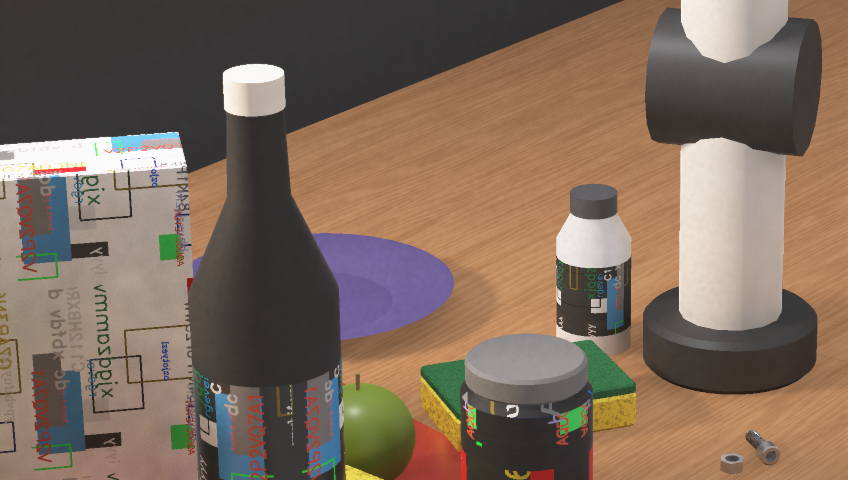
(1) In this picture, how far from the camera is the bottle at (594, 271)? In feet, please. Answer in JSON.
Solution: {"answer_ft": 5.8}
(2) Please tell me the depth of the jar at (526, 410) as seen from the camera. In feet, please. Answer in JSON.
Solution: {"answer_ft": 4.9}
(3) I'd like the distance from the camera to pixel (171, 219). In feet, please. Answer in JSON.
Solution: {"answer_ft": 4.9}
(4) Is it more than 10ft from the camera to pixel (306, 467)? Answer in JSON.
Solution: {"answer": false}
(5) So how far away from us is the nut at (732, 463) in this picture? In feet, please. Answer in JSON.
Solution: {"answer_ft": 5.3}
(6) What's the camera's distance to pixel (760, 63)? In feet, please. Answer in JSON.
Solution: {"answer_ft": 5.4}
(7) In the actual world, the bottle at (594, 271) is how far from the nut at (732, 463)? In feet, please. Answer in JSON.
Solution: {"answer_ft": 0.6}
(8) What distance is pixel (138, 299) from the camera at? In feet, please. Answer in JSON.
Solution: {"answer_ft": 5.0}
